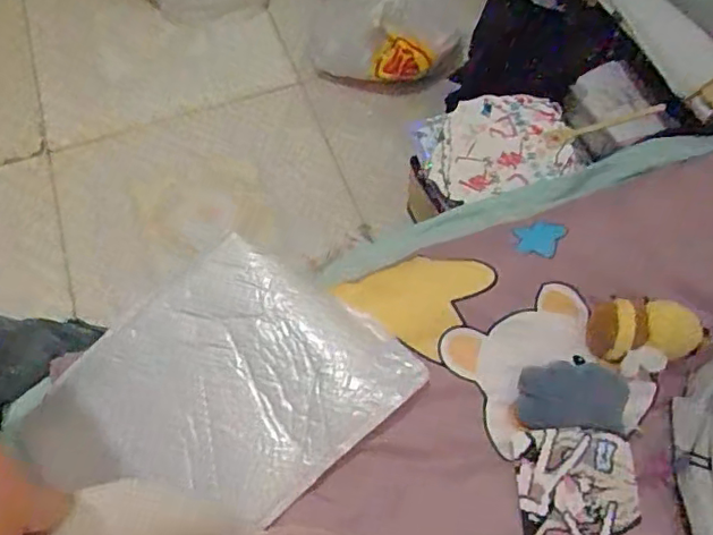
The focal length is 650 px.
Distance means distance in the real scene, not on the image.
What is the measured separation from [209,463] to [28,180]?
0.81 metres

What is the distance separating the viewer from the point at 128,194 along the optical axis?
118.4 cm

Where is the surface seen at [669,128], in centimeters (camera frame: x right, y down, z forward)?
(45.8, -20.3, 94.5)

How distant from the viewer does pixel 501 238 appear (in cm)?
78.5

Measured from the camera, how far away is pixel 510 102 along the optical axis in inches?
37.93

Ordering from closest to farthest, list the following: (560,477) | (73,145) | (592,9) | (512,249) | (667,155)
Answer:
1. (560,477)
2. (512,249)
3. (667,155)
4. (592,9)
5. (73,145)

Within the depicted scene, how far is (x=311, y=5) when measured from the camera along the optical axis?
4.281 ft

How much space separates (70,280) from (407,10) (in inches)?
30.08

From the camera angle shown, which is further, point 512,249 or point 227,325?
point 512,249

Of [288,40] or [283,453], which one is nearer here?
[283,453]

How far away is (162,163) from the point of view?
1.20 metres

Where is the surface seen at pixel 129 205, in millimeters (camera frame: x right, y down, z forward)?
(-412, -112, 1176)

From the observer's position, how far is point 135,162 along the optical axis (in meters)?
1.21

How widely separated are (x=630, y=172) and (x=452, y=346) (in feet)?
1.42

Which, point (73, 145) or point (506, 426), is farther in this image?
point (73, 145)

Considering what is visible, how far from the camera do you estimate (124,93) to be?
1326 millimetres

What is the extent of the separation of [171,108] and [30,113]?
0.904ft

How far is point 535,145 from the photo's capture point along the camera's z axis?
0.94 m

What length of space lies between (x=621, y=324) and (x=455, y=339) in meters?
0.18

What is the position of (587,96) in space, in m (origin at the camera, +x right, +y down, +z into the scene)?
(0.365, -0.269, 1.020)

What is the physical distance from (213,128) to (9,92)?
434 millimetres

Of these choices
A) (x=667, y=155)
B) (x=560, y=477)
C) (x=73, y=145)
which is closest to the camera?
(x=560, y=477)

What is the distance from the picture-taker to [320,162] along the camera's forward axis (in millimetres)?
1237
